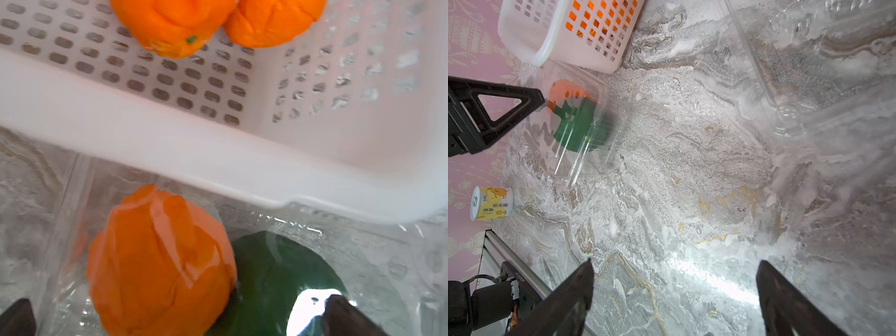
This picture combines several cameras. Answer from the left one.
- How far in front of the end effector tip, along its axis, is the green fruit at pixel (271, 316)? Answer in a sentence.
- In the gripper's forward direction, the gap from the tips to the green fruit at pixel (271, 316) measures 0.9 centimetres.
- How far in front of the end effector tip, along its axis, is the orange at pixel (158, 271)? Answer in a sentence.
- In the gripper's forward direction, the gap from the tips to the orange at pixel (158, 271) measures 1.4 centimetres.
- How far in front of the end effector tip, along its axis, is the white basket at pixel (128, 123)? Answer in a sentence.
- In the gripper's forward direction, the gap from the tips to the white basket at pixel (128, 123) measures 0.6 centimetres.
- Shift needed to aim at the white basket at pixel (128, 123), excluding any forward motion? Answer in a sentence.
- Relative to where the gripper currently aims, the white basket at pixel (128, 123) lies 1.3 centimetres to the left and 5.9 centimetres up.
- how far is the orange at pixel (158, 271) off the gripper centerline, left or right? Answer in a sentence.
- Centering the tool tip on the orange at pixel (158, 271) calls for a sideways translation of 0.8 centimetres to the left.
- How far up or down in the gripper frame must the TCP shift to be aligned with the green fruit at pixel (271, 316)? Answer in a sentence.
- In the wrist camera image, the vertical offset of the green fruit at pixel (271, 316) from the gripper's pointing line is 1.7 centimetres down.
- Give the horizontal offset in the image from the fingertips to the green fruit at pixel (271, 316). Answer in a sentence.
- The lateral move that lines the hand up with the green fruit at pixel (271, 316) is 3.4 centimetres to the right.
